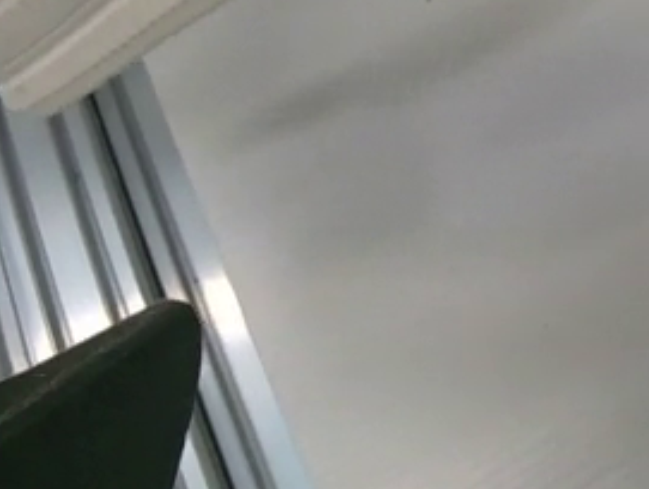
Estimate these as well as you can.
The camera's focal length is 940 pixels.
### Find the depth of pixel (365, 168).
46.6cm.

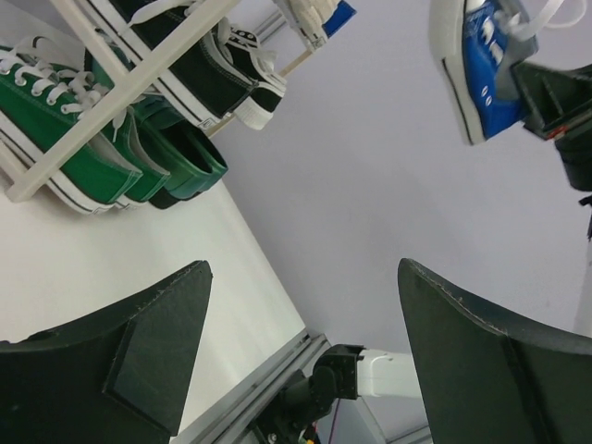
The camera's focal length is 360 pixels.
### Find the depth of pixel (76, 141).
35.9cm.

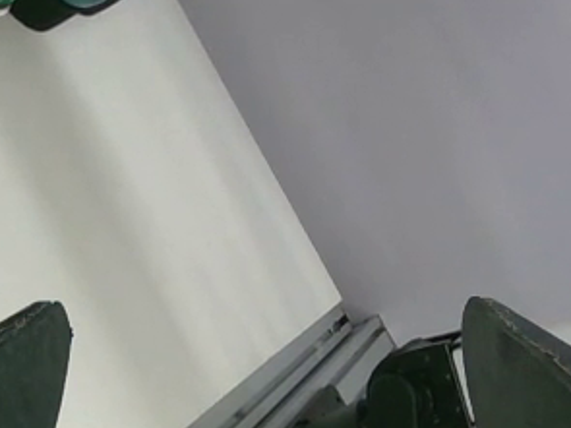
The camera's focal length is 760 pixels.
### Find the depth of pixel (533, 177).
79.0cm.

